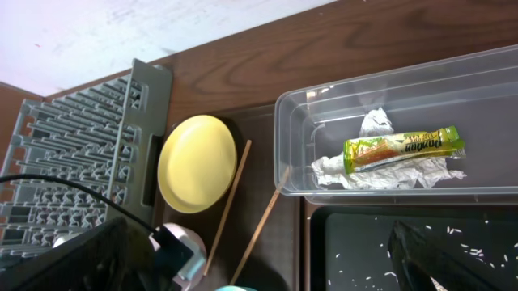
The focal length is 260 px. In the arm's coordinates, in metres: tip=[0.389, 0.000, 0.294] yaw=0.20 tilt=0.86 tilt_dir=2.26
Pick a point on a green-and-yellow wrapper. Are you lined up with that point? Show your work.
Green-and-yellow wrapper: pixel (369, 152)
Spot straight below the gripper: (366, 231)
Error right in the picture ≈ 0.020 m
Error up in the picture ≈ 0.097 m
Picture right, in the arm's axes = (cos(yaw), sin(yaw)) = (cos(0.20), sin(0.20)) = (0.980, 0.199)
Picture up, in the arm's axes = (-sin(yaw), cos(yaw)) = (-0.199, 0.980)
Move = error right · picture right + error up · picture up = 0.020 · (0.980, 0.199) + 0.097 · (-0.199, 0.980) = (0.000, 0.099) m
New position = tip + move = (0.389, 0.000) + (0.000, 0.099) = (0.389, 0.099) m
Length of the move = √(0.000² + 0.099²) = 0.099 m
Lined up (within 0.02 m)? 0.099 ≥ 0.02, so no
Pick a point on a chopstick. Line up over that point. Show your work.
Chopstick: pixel (248, 141)
Spot straight below the gripper: (366, 231)
Error right in the picture ≈ -0.178 m
Error up in the picture ≈ 0.149 m
Picture right, in the arm's axes = (cos(yaw), sin(yaw)) = (cos(0.20), sin(0.20)) = (0.980, 0.199)
Picture up, in the arm's axes = (-sin(yaw), cos(yaw)) = (-0.199, 0.980)
Move = error right · picture right + error up · picture up = -0.178 · (0.980, 0.199) + 0.149 · (-0.199, 0.980) = (-0.204, 0.111) m
New position = tip + move = (0.389, 0.000) + (-0.204, 0.111) = (0.185, 0.111) m
Length of the move = √((-0.204)² + 0.111²) = 0.232 m
Lined up already (within 0.02 m)? 0.232 ≥ 0.02, so no
